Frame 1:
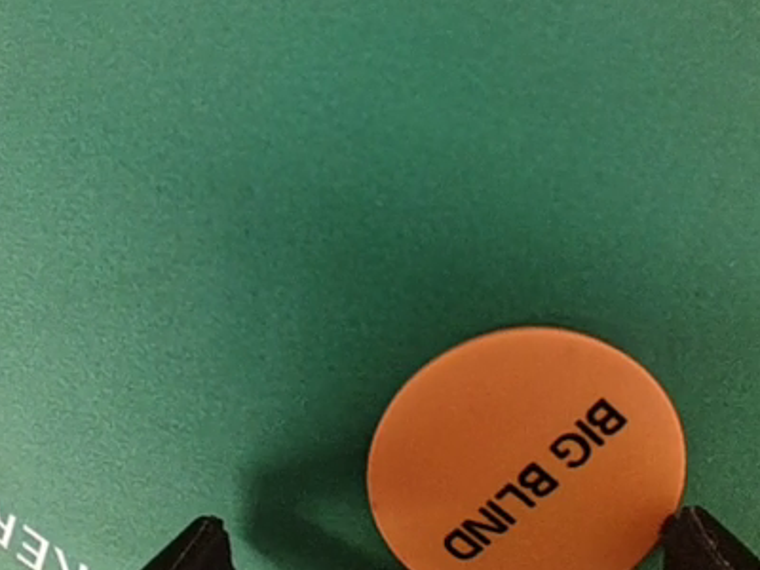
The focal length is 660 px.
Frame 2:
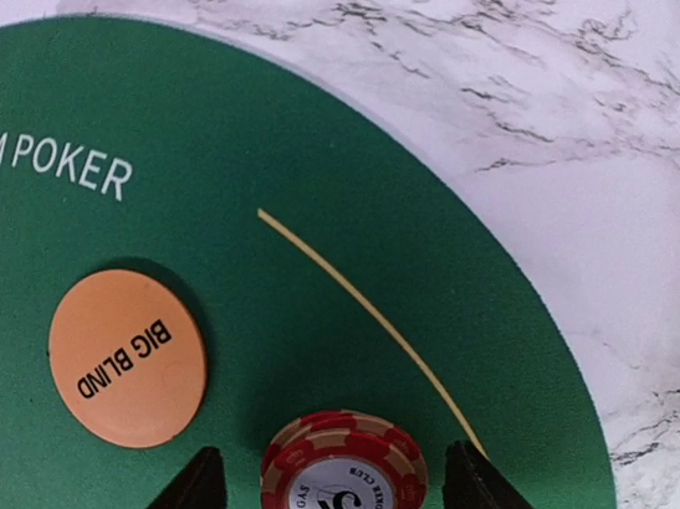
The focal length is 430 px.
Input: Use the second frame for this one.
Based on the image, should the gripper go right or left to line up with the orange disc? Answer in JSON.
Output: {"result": "left"}
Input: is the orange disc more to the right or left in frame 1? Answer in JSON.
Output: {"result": "right"}
